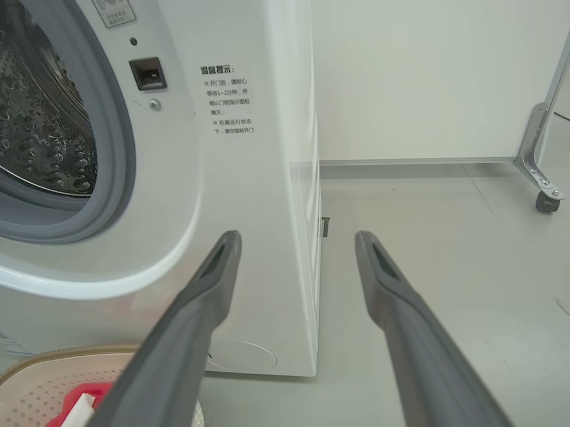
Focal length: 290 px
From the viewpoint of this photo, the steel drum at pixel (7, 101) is 44.9 cm away.
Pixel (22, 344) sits 47.3 cm from the camera.
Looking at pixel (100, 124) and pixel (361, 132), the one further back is pixel (361, 132).
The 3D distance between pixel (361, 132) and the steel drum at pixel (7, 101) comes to 74.9 cm.
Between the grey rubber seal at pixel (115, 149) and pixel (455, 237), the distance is 70.5 cm.
